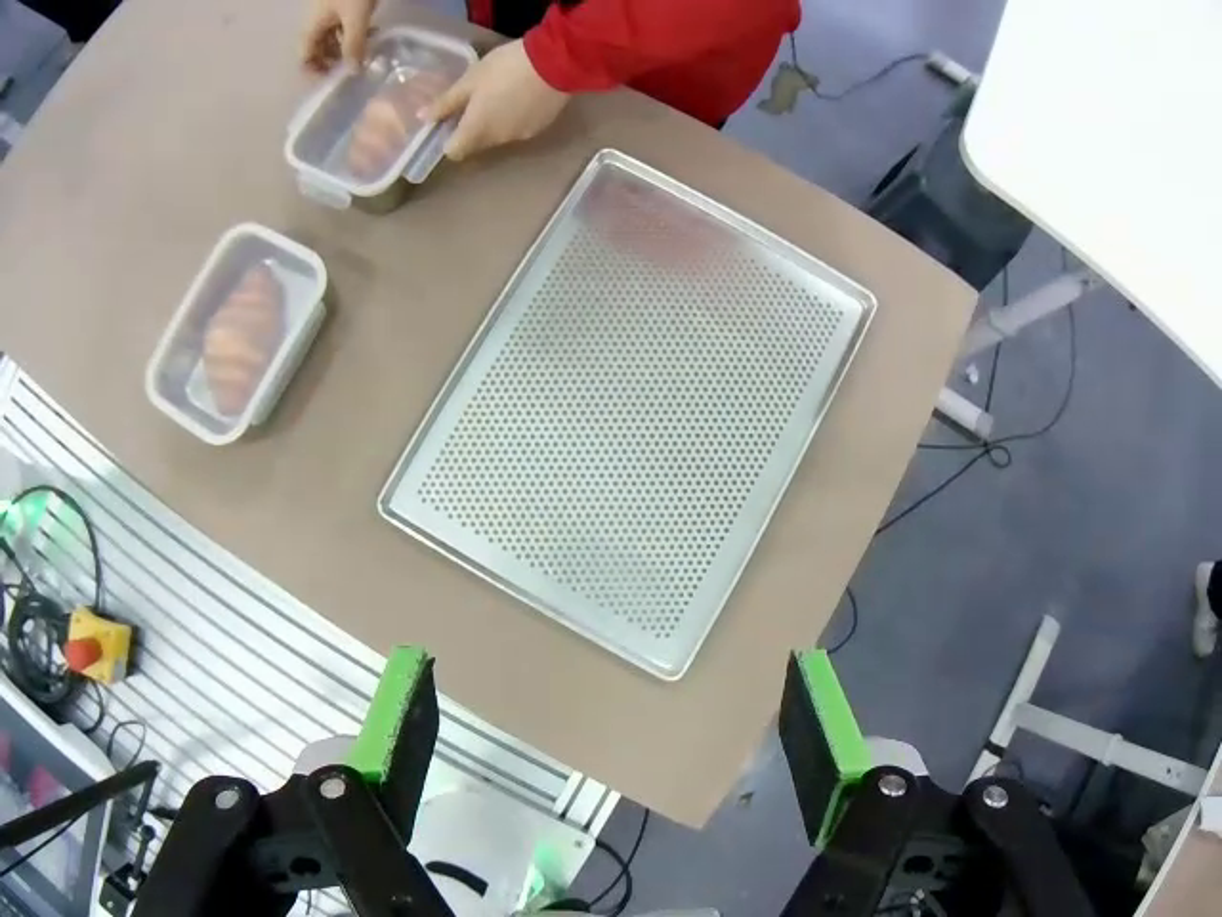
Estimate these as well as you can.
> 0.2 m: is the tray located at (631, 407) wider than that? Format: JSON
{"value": true}
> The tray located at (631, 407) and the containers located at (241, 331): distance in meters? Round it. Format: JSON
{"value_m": 0.37}
